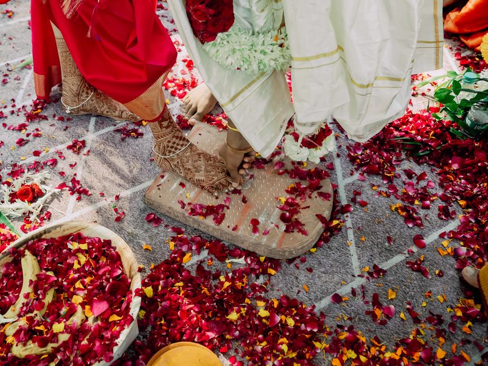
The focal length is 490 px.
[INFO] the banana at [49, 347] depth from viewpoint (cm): 93.2
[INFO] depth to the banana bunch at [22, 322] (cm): 95.9
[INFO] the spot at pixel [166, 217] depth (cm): 126.7
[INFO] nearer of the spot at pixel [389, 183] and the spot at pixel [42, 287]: spot at pixel [42, 287]
